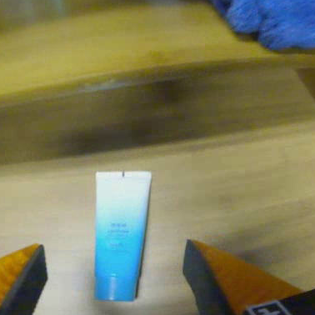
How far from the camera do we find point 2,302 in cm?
7.7

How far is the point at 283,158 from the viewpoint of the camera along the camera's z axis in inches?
10.78

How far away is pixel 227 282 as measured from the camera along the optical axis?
0.339 ft

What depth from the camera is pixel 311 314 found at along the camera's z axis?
0.07m

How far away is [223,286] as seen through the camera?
0.10m

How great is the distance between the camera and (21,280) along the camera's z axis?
0.10 m

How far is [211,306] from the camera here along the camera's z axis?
9.7cm

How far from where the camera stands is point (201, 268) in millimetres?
122

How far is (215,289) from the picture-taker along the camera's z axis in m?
0.10
